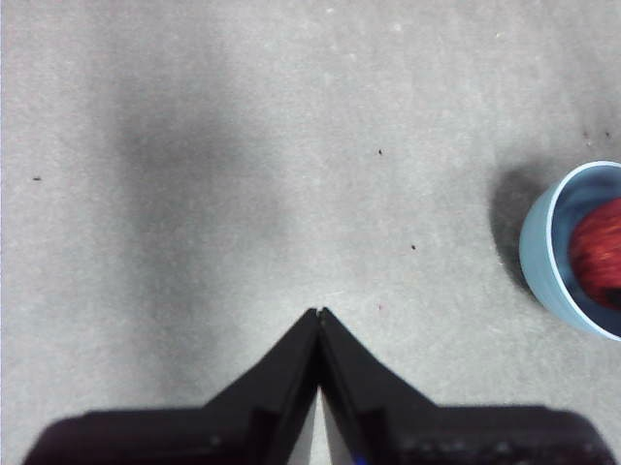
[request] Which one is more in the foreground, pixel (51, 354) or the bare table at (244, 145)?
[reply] Going with pixel (51, 354).
